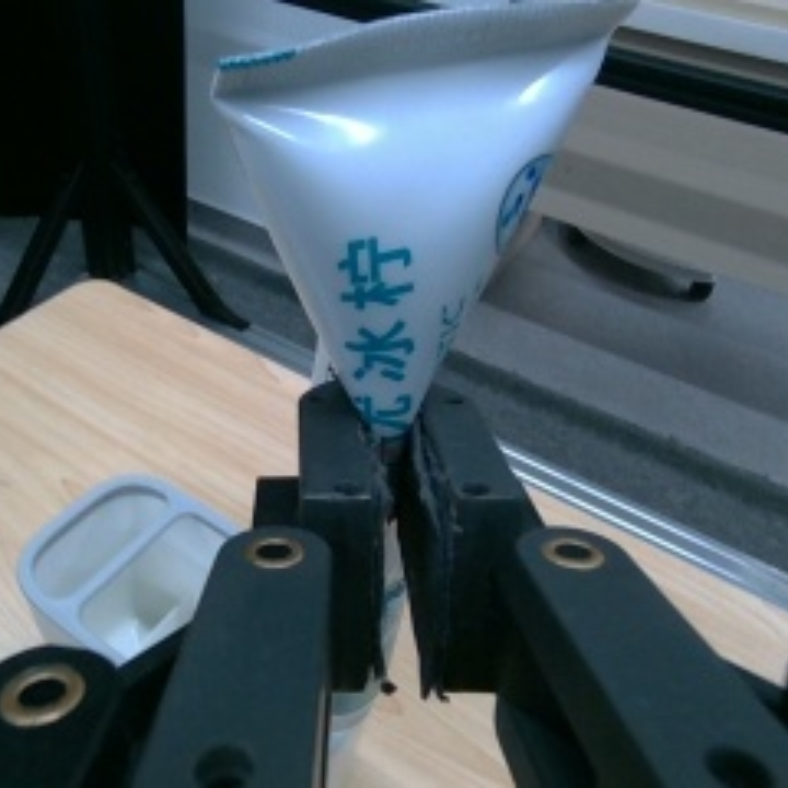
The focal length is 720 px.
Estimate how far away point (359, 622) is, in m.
0.079
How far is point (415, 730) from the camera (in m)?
0.362
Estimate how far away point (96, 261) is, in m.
1.633
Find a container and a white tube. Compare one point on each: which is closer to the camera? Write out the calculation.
Container: at (119, 576), depth ~ 29.5 cm
White tube: at (412, 182), depth ~ 7.6 cm
Depths: 7.6 < 29.5
Closer: white tube
